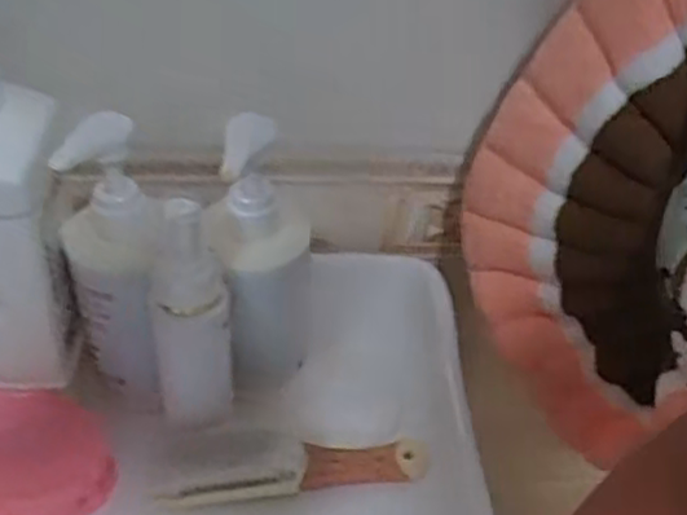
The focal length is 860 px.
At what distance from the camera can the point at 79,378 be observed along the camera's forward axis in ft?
1.79

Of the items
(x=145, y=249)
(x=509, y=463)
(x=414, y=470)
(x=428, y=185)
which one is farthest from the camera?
(x=509, y=463)

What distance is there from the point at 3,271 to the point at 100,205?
0.204ft

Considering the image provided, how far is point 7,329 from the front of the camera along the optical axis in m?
0.50

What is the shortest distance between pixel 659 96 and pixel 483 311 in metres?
0.20

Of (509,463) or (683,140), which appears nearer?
(683,140)

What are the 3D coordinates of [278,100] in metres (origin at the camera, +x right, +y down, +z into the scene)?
(-0.045, -0.110, 0.610)

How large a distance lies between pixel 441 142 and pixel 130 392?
0.888 feet

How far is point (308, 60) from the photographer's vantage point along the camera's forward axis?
1.790 ft

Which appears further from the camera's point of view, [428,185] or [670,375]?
[428,185]

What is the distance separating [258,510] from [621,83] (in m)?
0.32

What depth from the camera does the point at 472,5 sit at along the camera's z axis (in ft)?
1.43

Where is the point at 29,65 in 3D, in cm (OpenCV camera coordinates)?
(-23.9, -14.6, 67.1)

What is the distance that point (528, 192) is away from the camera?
55.9 centimetres

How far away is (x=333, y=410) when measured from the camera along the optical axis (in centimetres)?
56.8

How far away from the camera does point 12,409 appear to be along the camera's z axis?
0.51 metres

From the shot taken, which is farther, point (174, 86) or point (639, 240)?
point (174, 86)

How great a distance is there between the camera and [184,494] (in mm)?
510

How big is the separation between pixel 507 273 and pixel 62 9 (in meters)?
0.36

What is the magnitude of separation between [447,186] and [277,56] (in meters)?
0.15

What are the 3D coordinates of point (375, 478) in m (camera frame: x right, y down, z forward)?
(0.020, 0.136, 0.530)

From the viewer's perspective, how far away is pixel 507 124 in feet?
1.75

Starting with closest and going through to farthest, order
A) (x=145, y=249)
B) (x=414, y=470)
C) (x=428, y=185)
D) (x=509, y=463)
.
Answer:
1. (x=145, y=249)
2. (x=414, y=470)
3. (x=428, y=185)
4. (x=509, y=463)
